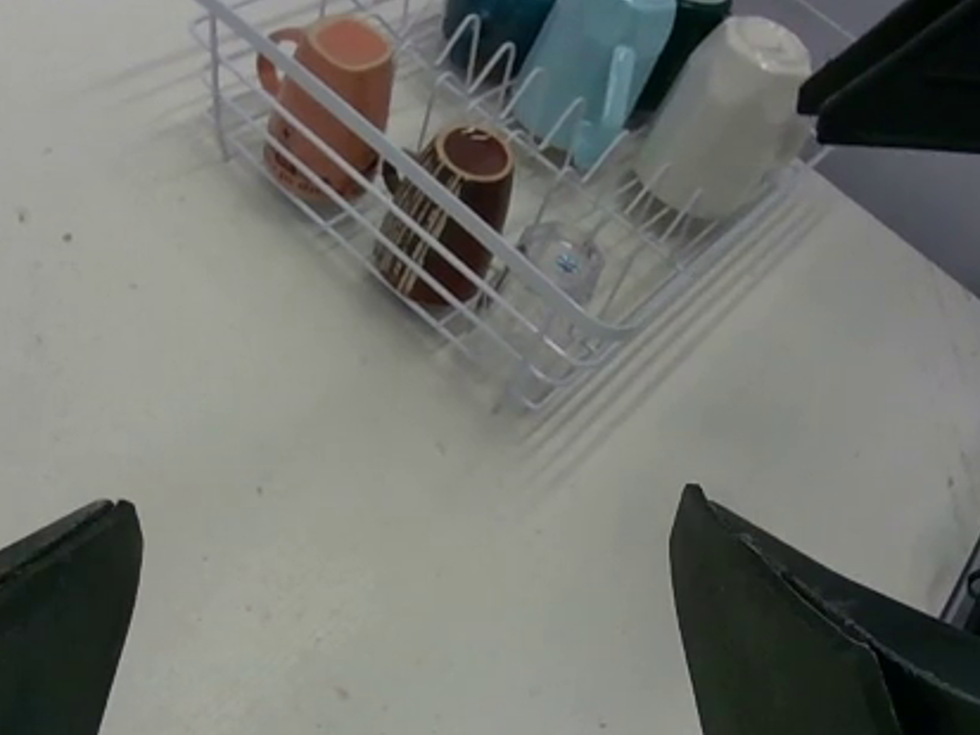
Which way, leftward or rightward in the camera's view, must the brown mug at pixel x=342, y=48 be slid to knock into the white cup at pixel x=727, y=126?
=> Rightward
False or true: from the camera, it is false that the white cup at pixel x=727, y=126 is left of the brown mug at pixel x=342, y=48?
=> True
